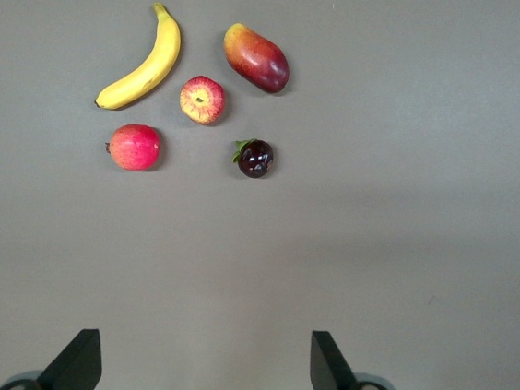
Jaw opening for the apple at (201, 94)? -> 7.0 cm
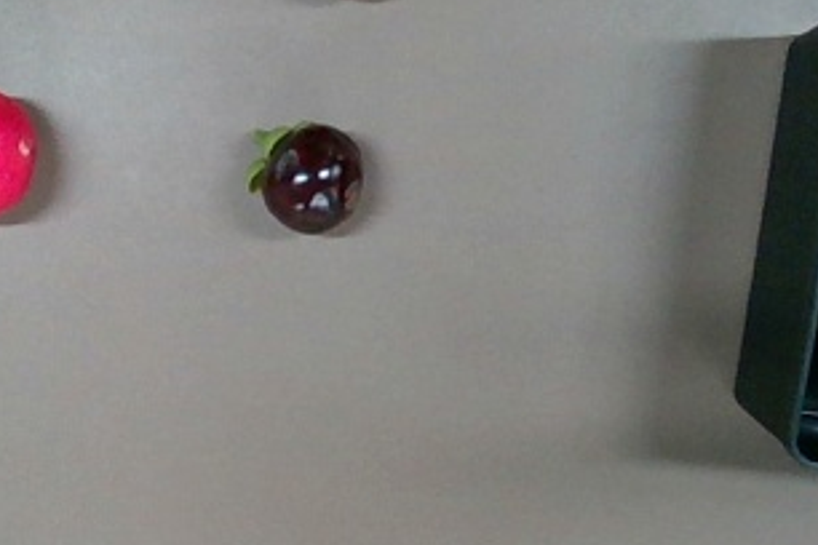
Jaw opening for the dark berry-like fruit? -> 6.2 cm
